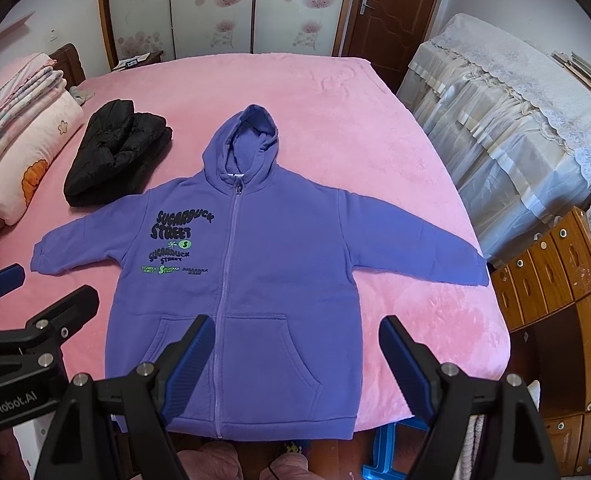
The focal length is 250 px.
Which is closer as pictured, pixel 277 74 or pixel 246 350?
pixel 246 350

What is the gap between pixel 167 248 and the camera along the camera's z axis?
0.479 m

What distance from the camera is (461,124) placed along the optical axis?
3.478 feet

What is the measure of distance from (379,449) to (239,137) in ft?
3.683

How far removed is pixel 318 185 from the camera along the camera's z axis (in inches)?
23.90

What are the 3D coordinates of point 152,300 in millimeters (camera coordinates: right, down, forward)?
(-278, 114, 416)

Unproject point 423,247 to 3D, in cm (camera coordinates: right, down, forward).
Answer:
(30.2, 1.6, 53.7)

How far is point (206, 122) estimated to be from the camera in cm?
75.0

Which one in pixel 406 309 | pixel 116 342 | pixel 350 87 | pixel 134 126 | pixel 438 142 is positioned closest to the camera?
pixel 116 342

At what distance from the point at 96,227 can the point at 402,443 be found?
1.257 metres

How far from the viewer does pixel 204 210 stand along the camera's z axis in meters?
0.537

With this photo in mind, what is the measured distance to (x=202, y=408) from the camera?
0.327m

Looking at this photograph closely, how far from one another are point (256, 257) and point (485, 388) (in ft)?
1.488

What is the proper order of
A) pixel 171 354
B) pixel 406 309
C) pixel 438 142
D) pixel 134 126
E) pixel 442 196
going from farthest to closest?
1. pixel 438 142
2. pixel 442 196
3. pixel 134 126
4. pixel 406 309
5. pixel 171 354

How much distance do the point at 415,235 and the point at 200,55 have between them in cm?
231.5

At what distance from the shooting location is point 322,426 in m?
0.337

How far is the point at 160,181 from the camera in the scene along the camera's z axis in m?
0.590

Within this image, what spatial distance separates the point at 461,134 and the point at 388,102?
533 mm

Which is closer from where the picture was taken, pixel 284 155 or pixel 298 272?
pixel 298 272

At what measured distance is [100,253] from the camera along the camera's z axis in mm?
442

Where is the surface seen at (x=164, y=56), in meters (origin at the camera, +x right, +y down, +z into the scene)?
(-1.205, -1.706, 1.599)

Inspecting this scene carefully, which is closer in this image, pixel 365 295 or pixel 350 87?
pixel 365 295

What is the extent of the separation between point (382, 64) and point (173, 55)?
2313 millimetres
